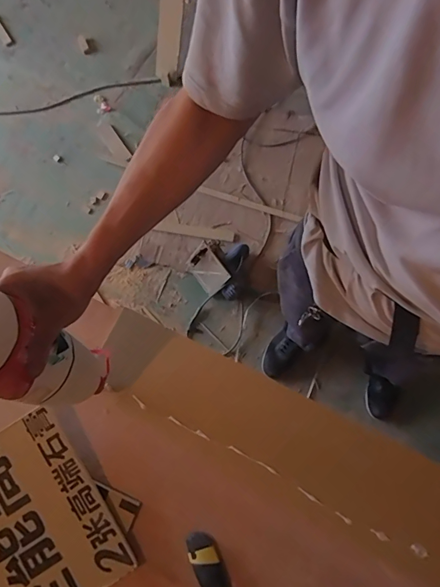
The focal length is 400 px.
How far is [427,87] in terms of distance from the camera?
0.236 metres

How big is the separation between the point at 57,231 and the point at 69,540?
1.166 meters

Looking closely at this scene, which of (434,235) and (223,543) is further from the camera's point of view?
(223,543)

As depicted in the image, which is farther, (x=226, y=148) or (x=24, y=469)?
(x=24, y=469)

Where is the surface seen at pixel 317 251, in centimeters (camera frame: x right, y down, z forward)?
(11.7, -4.9, 49.5)

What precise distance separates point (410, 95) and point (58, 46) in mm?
1915

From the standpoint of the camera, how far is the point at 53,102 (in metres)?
1.652

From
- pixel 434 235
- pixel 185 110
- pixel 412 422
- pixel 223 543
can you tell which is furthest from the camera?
pixel 412 422

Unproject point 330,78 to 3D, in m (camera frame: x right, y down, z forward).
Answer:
(0.074, -0.143, 0.283)

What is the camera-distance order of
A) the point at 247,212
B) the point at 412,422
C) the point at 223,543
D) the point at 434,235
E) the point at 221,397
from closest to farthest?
the point at 434,235 < the point at 223,543 < the point at 221,397 < the point at 412,422 < the point at 247,212

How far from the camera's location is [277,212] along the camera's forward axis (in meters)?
1.466

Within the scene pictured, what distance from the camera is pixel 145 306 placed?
1.417 metres

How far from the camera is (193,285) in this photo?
56.34 inches

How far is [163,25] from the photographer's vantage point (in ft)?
4.836

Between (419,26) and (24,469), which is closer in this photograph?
(419,26)

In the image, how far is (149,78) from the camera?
1.667m

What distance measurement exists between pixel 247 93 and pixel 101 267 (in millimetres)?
234

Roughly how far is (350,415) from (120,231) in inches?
40.69

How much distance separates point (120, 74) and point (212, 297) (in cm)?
100.6

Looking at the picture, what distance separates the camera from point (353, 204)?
0.399 metres

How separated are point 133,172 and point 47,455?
0.432 metres

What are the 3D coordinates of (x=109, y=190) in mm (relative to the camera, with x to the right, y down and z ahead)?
(-421, -390, 1543)

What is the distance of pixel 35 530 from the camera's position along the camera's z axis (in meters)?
0.567
